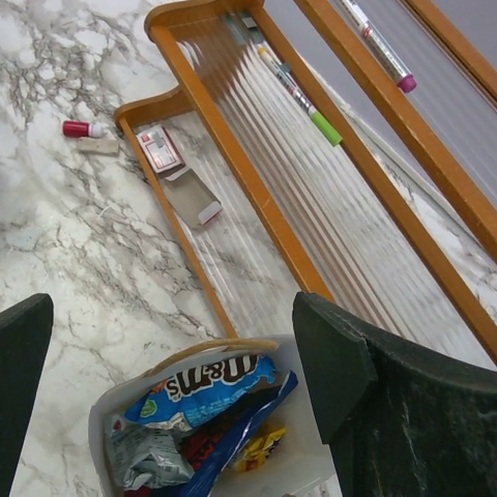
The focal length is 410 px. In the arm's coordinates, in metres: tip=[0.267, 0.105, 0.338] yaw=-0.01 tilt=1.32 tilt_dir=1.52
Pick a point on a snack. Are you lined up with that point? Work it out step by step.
Snack: at (142, 452)
Spot straight below the gripper: (139, 394)
Offset right in the picture ~ 0.000 m
Offset up in the picture ~ -0.055 m
Picture right, in the arm's axes = (cos(yaw), sin(yaw)) = (cos(-0.01), sin(-0.01)) = (1.000, -0.010)
Picture up, in the arm's axes = (-sin(yaw), cos(yaw)) = (0.010, 1.000)
Move = offset right * picture right + offset up * picture up = 0.000 * (1.000, -0.010) + (-0.055) * (0.010, 1.000) = (-0.001, -0.055) m
Target = tip + move = (0.267, 0.105) + (-0.001, -0.055) = (0.266, 0.050) m
Length of the move = sqrt((-0.001)**2 + (-0.055)**2) = 0.055 m
Lined up (within 0.02 m)? 0.055 >= 0.02, so no
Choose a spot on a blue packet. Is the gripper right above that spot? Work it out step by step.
Blue packet: at (193, 396)
Spot straight below the gripper: (139, 394)
Offset right in the picture ~ 0.036 m
Offset up in the picture ~ -0.016 m
Picture right, in the arm's axes = (cos(yaw), sin(yaw)) = (cos(-0.01), sin(-0.01)) = (1.000, -0.010)
Picture up, in the arm's axes = (-sin(yaw), cos(yaw)) = (0.010, 1.000)
Move = offset right * picture right + offset up * picture up = 0.036 * (1.000, -0.010) + (-0.016) * (0.010, 1.000) = (0.036, -0.016) m
Target = tip + move = (0.267, 0.105) + (0.036, -0.016) = (0.303, 0.089) m
Length of the move = sqrt(0.036**2 + (-0.016)**2) = 0.039 m
Lined up (within 0.02 m)? 0.039 >= 0.02, so no
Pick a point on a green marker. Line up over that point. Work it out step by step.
Green marker: at (330, 134)
Spot straight below the gripper: (139, 394)
Offset right in the picture ~ 0.177 m
Offset up in the picture ~ 0.232 m
Picture right, in the arm's axes = (cos(yaw), sin(yaw)) = (cos(-0.01), sin(-0.01)) = (1.000, -0.010)
Picture up, in the arm's axes = (-sin(yaw), cos(yaw)) = (0.010, 1.000)
Move = offset right * picture right + offset up * picture up = 0.177 * (1.000, -0.010) + 0.232 * (0.010, 1.000) = (0.179, 0.230) m
Target = tip + move = (0.267, 0.105) + (0.179, 0.230) = (0.446, 0.335) m
Length of the move = sqrt(0.179**2 + 0.230**2) = 0.291 m
Lined up before the move (within 0.02 m)? 0.291 >= 0.02, so no
